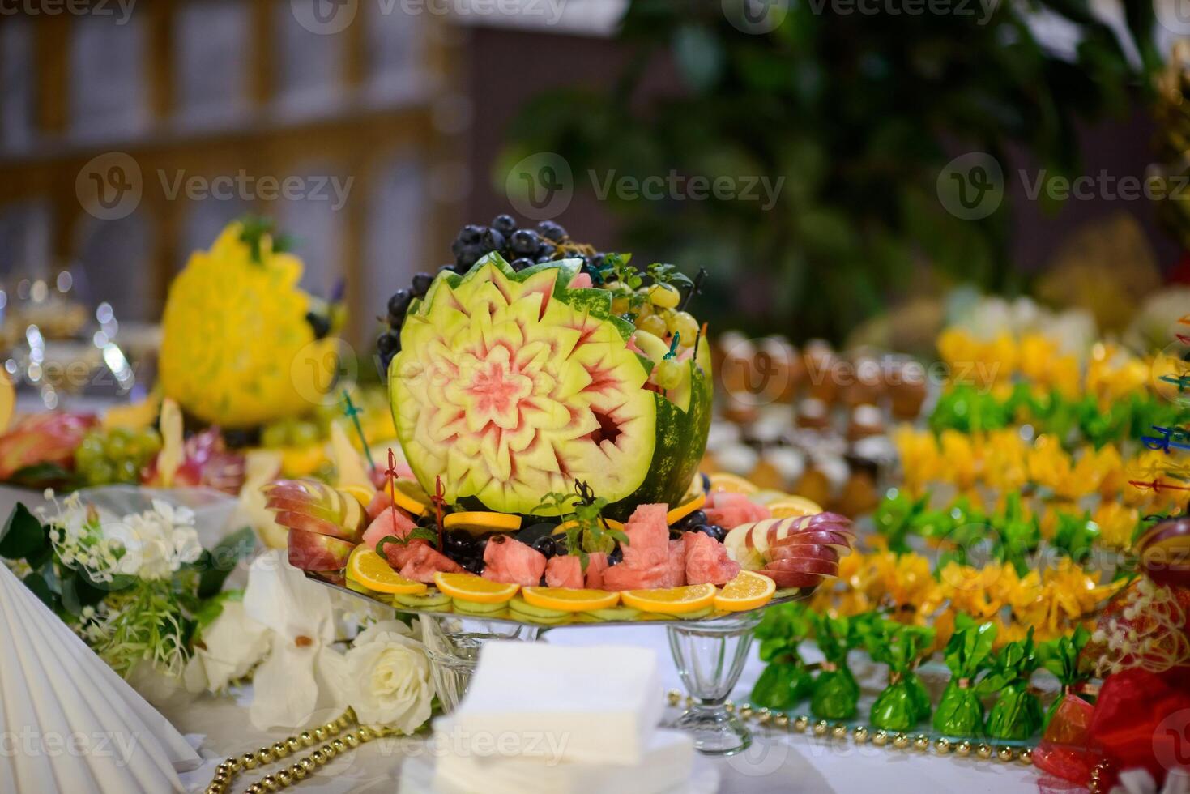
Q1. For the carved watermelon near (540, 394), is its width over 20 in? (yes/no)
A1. No

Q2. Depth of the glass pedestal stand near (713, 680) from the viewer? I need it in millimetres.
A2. 1224 mm

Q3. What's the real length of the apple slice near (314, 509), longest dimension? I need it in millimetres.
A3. 79 mm

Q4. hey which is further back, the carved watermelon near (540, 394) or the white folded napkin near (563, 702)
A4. The carved watermelon

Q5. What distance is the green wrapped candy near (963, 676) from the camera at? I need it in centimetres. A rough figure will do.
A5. 128 cm

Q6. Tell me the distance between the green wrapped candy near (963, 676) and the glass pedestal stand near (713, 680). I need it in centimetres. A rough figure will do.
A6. 20 cm

